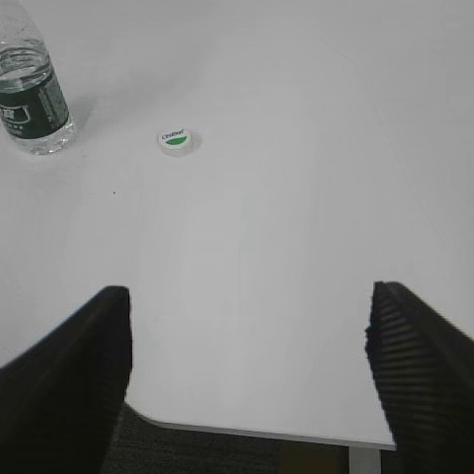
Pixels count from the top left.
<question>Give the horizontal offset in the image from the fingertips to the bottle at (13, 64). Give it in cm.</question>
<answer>Left 18.4 cm</answer>
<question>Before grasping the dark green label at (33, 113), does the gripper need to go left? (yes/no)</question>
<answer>Yes</answer>
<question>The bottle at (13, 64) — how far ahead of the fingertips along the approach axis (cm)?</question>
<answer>30.8 cm</answer>
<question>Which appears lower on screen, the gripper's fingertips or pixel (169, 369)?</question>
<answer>Pixel (169, 369)</answer>
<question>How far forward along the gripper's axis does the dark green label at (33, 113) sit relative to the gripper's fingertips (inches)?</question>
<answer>12.7 in</answer>
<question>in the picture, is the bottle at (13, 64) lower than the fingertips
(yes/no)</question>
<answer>No</answer>
